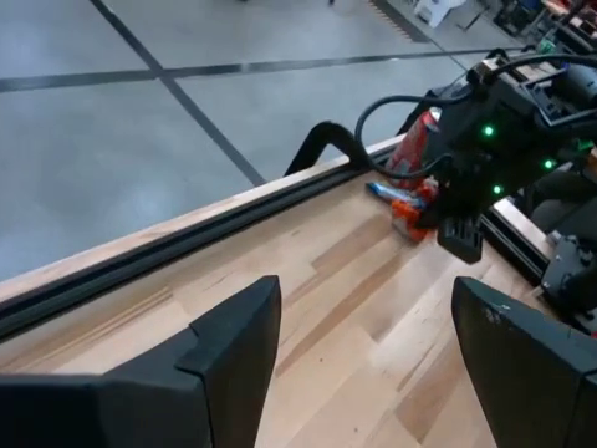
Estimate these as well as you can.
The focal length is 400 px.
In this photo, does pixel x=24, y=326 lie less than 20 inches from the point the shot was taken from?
yes

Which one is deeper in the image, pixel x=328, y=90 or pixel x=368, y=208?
That's pixel x=328, y=90.

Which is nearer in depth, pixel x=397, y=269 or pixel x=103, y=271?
Pixel x=103, y=271, by the look of it.

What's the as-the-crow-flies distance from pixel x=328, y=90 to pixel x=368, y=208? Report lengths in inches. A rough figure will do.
Somewhere around 91 inches.

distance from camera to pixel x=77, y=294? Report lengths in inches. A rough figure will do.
Its depth is about 13 inches.

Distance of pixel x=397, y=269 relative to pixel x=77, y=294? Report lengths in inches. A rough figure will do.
About 14 inches, straight-line.

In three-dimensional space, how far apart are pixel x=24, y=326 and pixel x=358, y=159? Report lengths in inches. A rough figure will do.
Estimated: 17 inches.

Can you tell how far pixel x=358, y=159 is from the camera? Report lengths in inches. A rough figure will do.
That's 23 inches.

